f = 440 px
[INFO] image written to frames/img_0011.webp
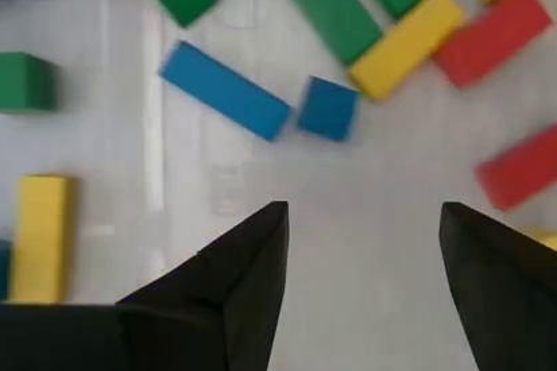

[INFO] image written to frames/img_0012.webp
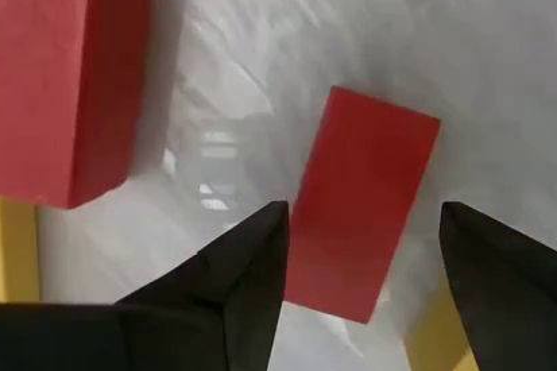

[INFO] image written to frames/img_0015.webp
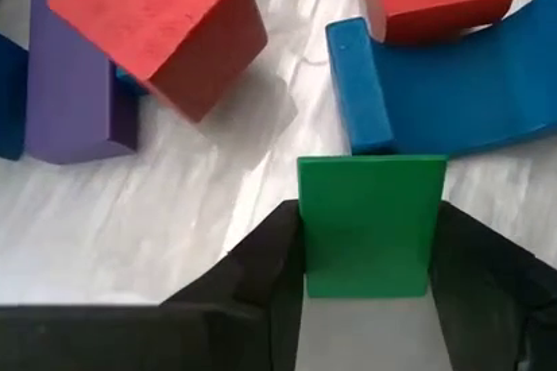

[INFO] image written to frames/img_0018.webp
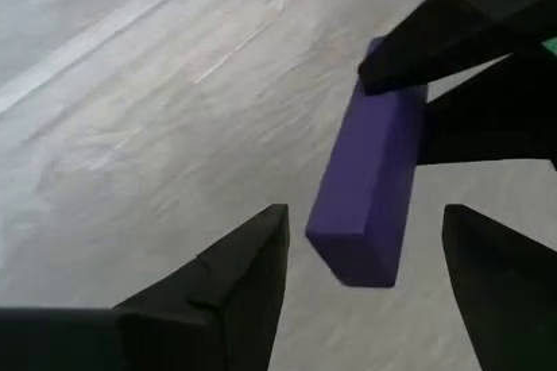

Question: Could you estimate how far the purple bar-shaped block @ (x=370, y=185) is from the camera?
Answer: 9.8 cm

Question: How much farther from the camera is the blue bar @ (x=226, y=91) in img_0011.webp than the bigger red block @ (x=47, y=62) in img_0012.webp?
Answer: 15.6 cm

